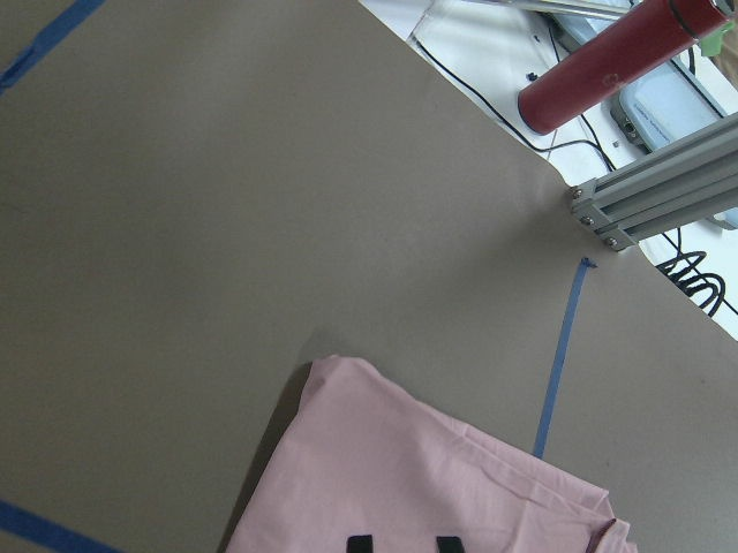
1. Give me the depth of point x=634, y=248.
0.521 m
2. What's the 3D distance point x=73, y=85 to point x=245, y=404?
0.194 m
3. which of point x=540, y=476 and point x=73, y=85 does the camera see from farther away
point x=540, y=476
4. Report the point-to-point distance between point x=540, y=476 and point x=634, y=248.
0.260 m
